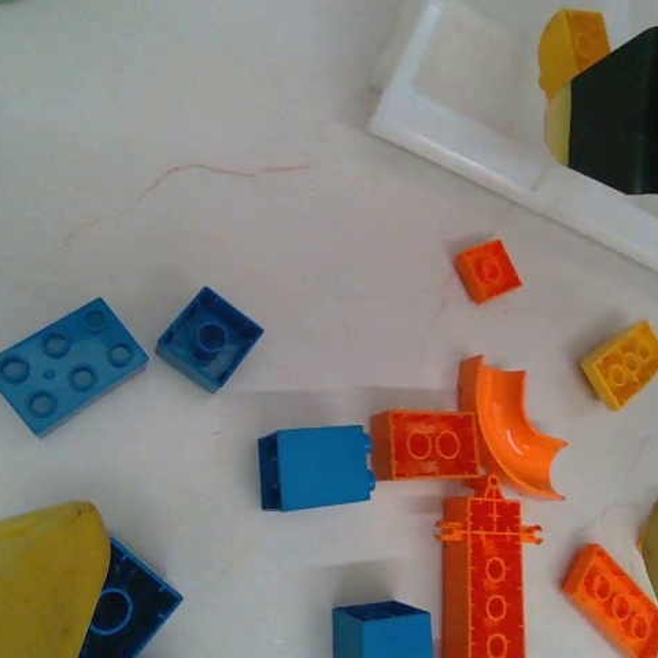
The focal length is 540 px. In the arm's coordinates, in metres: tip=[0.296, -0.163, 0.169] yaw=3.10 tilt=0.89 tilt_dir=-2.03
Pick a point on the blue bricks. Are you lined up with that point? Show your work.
Blue bricks: at (62, 362)
Where the gripper would land if lowered vertically: (209, 524)
Offset right in the picture ≈ -0.062 m
Offset up in the picture ≈ 0.057 m
Picture right, in the arm's axes = (cos(yaw), sin(yaw)) = (cos(3.10), sin(3.10)) = (-0.999, 0.042)
Picture up, in the arm's axes = (-sin(yaw), cos(yaw)) = (-0.042, -0.999)
Move = offset right × picture right + offset up × picture up = -0.062 × (-0.999, 0.042) + 0.057 × (-0.042, -0.999) = (0.060, -0.060) m
Target = tip + move = (0.296, -0.163) + (0.060, -0.060) = (0.356, -0.223) m
Length of the move = √(0.060² + (-0.060)²) = 0.085 m
Lined up (within 0.02 m)? 0.085 ≥ 0.02, so no
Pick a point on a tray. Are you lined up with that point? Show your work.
Tray: at (473, 144)
Where the gripper would land if lowered vertically: (209, 524)
Offset right in the picture ≈ 0.125 m
Offset up in the picture ≈ 0.207 m
Picture right, in the arm's axes = (cos(yaw), sin(yaw)) = (cos(3.10), sin(3.10)) = (-0.999, 0.042)
Picture up, in the arm's axes = (-sin(yaw), cos(yaw)) = (-0.042, -0.999)
Move = offset right × picture right + offset up × picture up = 0.125 × (-0.999, 0.042) + 0.207 × (-0.042, -0.999) = (-0.134, -0.202) m
Target = tip + move = (0.296, -0.163) + (-0.134, -0.202) = (0.162, -0.365) m
Length of the move = √((-0.134)² + (-0.202)²) = 0.242 m
Lined up (within 0.02 m)? 0.242 ≥ 0.02, so no
